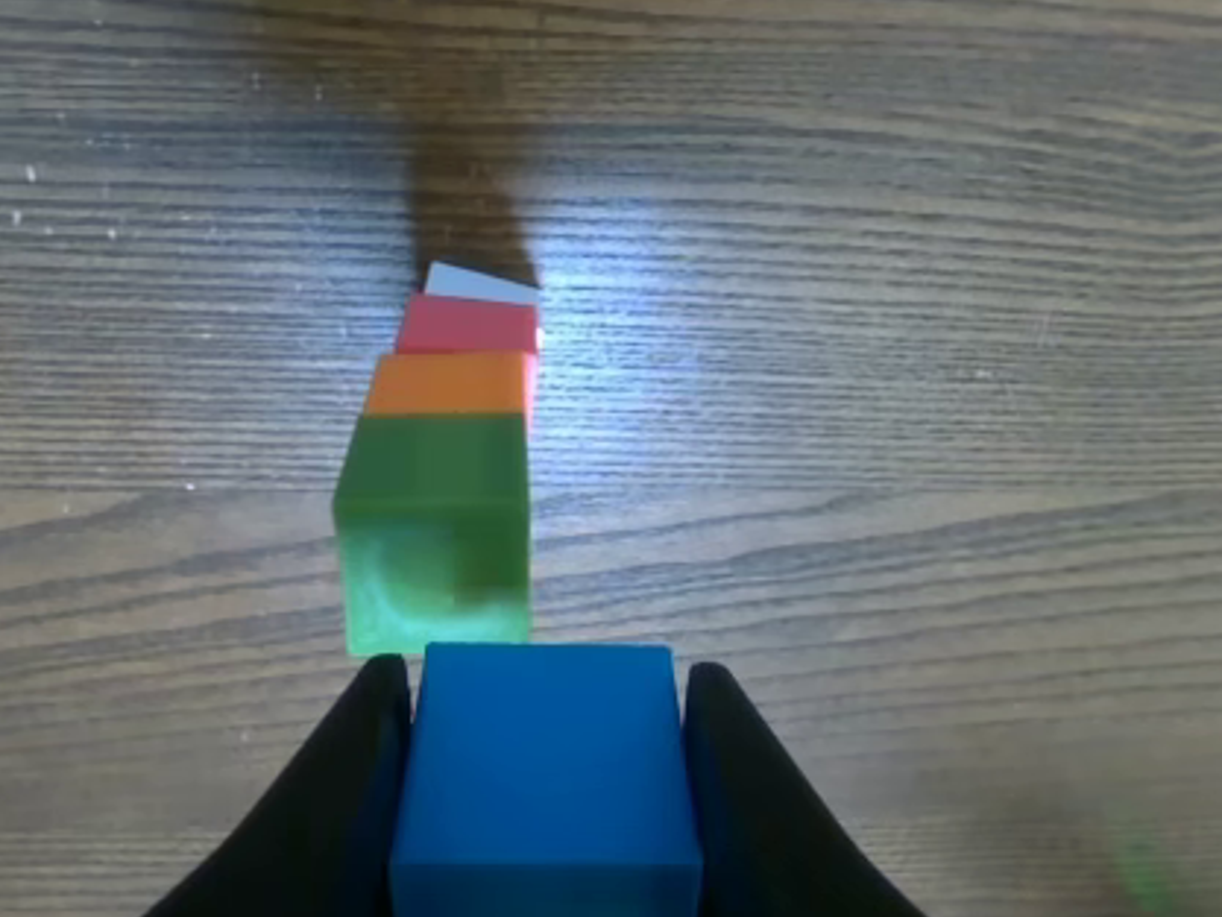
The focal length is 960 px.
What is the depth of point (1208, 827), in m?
0.306
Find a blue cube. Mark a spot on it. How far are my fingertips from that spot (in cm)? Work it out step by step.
Where the fingertips would meet: at (544, 712), depth ≈ 9.9 cm
Blue cube: at (546, 833), depth ≈ 8.1 cm
Forward = object depth − fingertip depth = 8.1 − 9.9 = -1.8 cm
Right of the fingertips ≈ 0.0 cm
Down from the fingertips ≈ 0.4 cm
Distance = √(forward² + right² + down²) = √((-1.8)² + 0.0² + 0.4²) = 1.8 cm
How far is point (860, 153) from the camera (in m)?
0.210
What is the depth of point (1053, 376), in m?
0.234
